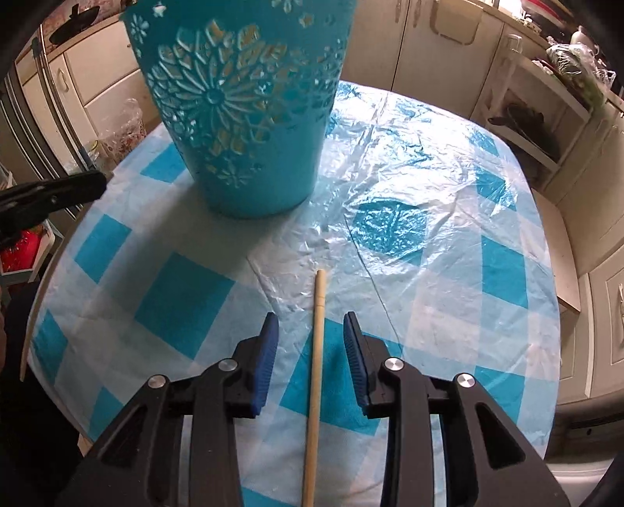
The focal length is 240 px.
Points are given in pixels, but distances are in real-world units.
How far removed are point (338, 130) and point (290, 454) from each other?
0.280 m

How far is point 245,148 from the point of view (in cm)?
11.2

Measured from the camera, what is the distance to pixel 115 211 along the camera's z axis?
16.9 cm

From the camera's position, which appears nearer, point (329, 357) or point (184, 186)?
point (329, 357)

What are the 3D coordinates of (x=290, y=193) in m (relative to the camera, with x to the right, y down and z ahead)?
(-0.015, -0.047, 0.160)

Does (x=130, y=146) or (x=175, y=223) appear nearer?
(x=175, y=223)

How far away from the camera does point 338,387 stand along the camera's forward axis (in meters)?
0.119

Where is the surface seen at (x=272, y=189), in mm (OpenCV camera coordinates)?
(-26, -46, 148)

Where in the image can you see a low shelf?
(546, 129)

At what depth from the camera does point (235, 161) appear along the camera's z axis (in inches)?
4.72

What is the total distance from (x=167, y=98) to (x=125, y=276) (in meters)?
0.130

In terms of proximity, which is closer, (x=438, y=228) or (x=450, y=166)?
(x=438, y=228)

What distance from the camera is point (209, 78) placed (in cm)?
7.1

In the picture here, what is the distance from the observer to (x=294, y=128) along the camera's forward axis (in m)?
0.112

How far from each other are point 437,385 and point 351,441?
0.065m

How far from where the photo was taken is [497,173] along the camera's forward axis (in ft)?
0.723

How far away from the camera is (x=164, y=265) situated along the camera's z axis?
148 mm

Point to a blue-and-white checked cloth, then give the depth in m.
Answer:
(449, 218), 0.180 m

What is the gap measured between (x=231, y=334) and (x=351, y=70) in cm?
116.3
